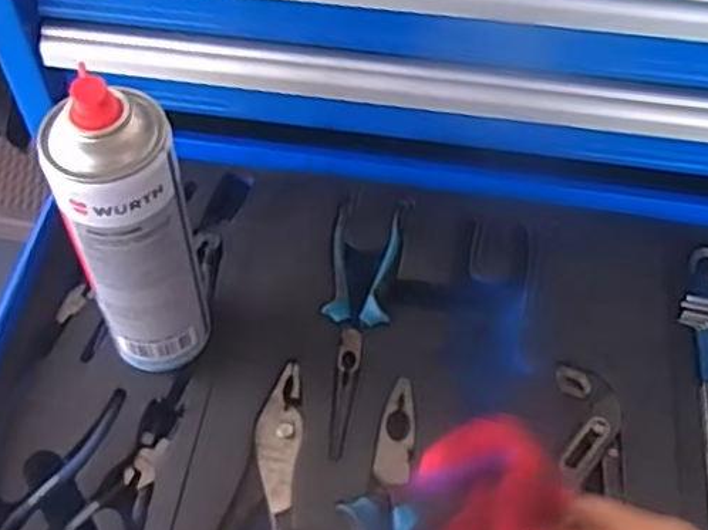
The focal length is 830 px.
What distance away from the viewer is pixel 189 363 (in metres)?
0.544

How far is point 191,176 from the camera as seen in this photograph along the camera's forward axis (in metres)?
0.628

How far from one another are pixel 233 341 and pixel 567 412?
0.716 feet

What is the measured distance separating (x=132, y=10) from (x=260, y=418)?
295mm

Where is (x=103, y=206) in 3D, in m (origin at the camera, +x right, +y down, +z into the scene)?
(-0.121, -0.028, 0.393)

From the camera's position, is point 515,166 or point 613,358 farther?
point 515,166

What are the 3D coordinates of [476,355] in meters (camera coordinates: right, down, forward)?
(0.081, 0.060, 0.560)

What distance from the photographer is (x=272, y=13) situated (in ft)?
1.982

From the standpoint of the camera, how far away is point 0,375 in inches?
21.27

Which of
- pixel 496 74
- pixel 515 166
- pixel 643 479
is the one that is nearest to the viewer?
pixel 643 479

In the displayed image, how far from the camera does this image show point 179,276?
1.548 ft

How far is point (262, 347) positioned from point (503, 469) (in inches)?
12.16

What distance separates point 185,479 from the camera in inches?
19.97

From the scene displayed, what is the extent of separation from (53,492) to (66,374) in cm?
7.8

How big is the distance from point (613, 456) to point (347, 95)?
331 millimetres

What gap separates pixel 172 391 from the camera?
536 mm

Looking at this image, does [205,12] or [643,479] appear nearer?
[643,479]

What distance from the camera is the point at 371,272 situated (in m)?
0.586

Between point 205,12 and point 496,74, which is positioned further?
point 496,74

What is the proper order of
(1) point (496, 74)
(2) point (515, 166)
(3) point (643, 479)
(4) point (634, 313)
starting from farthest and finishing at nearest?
(2) point (515, 166)
(1) point (496, 74)
(4) point (634, 313)
(3) point (643, 479)

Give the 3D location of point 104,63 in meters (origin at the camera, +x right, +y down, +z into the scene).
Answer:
(-0.183, -0.148, 0.594)

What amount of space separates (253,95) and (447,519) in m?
0.443

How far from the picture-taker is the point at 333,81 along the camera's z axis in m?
0.650
